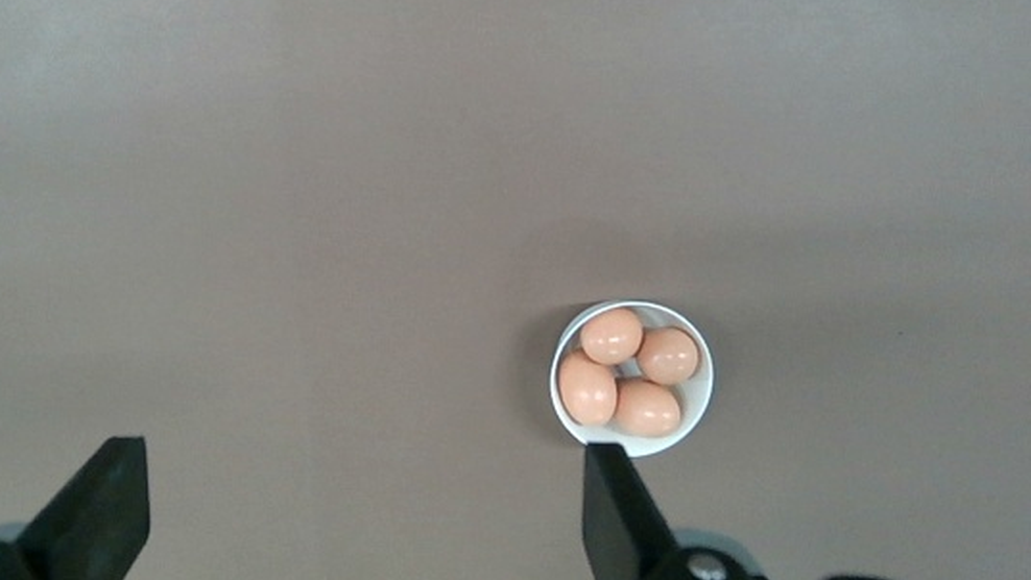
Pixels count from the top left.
Across, is the egg near [584, 381] bigger than 3 cm? -> yes
Along the viewing direction, how far away is the egg near [584, 381]? -> Looks like 54.1 cm.
